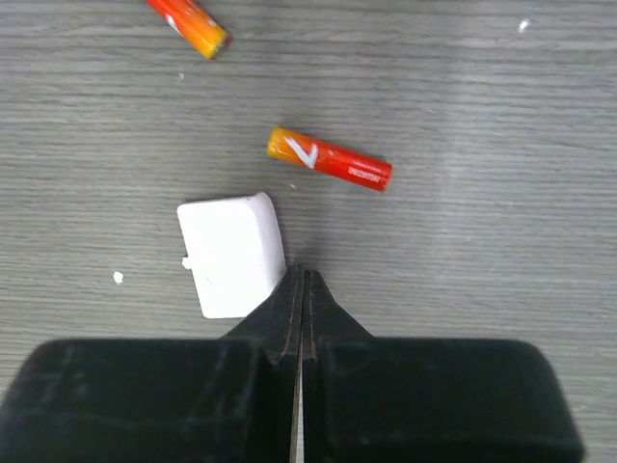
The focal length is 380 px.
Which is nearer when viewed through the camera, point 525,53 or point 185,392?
point 185,392

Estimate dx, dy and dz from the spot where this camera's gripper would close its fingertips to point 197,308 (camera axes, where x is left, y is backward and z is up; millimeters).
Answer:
(44, -8, -14)

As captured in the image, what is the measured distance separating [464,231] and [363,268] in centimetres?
4.1

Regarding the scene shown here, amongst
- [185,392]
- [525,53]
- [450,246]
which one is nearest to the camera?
[185,392]

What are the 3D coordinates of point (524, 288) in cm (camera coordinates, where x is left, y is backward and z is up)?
(-8.6, -15.1, -2.3)

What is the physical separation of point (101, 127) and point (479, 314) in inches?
6.39

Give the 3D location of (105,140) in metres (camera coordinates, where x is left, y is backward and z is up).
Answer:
(0.074, -0.135, 0.033)

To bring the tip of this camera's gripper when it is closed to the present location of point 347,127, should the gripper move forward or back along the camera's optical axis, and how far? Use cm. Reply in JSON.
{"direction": "back", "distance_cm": 1.8}

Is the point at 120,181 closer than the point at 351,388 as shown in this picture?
No

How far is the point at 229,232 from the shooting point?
5.32 inches

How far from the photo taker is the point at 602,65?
0.402 feet

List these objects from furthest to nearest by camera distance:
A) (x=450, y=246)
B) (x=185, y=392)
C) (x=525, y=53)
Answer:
(x=450, y=246)
(x=525, y=53)
(x=185, y=392)

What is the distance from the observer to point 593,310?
0.15m

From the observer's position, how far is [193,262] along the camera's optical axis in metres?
0.14

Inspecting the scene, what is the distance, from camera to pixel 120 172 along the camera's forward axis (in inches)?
5.45

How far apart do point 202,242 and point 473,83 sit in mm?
109

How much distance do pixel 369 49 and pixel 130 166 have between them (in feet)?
0.31

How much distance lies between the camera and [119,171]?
0.14 metres

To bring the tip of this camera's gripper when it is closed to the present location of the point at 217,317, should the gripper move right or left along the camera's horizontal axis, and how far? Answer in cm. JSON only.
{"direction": "left", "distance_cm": 3.4}

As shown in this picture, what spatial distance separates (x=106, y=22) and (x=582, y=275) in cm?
19.6

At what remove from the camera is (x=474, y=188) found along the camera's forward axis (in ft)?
0.45

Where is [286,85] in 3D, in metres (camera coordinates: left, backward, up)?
(0.008, -0.127, 0.049)

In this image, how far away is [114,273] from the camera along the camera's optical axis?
0.15 m

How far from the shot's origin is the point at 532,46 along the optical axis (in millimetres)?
121

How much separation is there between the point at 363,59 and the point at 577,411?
18.0 cm

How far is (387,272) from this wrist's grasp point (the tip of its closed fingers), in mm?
33
